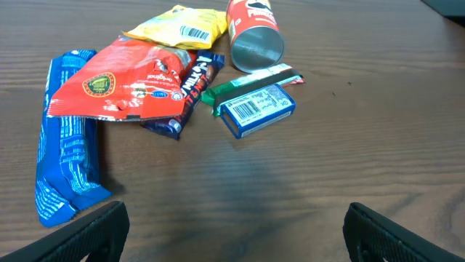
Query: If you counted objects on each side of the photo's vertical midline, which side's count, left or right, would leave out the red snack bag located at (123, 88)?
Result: right
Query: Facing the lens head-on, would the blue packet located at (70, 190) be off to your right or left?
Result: right
